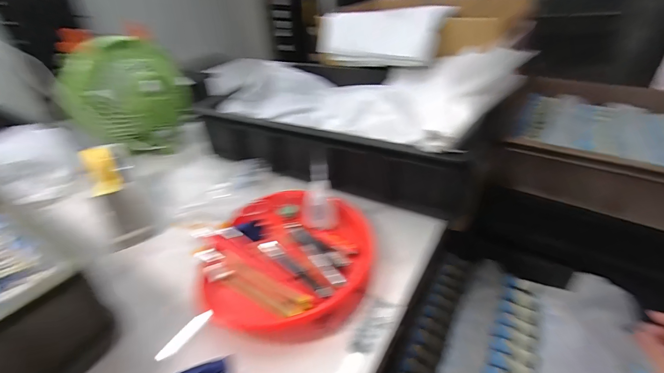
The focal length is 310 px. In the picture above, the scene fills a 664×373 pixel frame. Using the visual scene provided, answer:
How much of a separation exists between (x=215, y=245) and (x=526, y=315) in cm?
55.3

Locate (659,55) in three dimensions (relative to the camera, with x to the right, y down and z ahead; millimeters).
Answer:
(1524, -610, 1443)

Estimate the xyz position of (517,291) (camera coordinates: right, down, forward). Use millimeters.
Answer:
(363, 206, 606)

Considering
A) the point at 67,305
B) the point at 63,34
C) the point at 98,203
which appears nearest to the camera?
the point at 67,305

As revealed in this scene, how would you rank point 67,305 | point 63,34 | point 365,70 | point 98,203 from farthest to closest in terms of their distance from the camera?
point 365,70 → point 63,34 → point 98,203 → point 67,305

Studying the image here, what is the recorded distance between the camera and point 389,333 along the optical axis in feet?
1.198

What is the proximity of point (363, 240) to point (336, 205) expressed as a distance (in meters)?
0.075

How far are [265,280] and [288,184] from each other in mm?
248

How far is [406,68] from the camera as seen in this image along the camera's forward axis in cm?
78.3

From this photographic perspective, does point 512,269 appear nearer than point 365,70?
Yes

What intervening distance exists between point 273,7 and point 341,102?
2.130 m

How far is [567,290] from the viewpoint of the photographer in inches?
22.54

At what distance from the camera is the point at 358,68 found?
84.4cm

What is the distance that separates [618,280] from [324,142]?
25.62 inches

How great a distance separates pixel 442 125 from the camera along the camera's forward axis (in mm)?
468

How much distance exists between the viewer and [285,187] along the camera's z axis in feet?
2.056

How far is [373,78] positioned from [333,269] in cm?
58.5

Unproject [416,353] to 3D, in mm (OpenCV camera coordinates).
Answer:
(141, 278, 516)

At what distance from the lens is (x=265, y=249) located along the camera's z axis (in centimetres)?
46.2

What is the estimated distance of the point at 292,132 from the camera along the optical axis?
1.859 feet

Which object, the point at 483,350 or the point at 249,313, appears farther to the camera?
the point at 483,350

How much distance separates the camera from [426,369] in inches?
19.70

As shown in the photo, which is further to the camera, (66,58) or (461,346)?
(66,58)
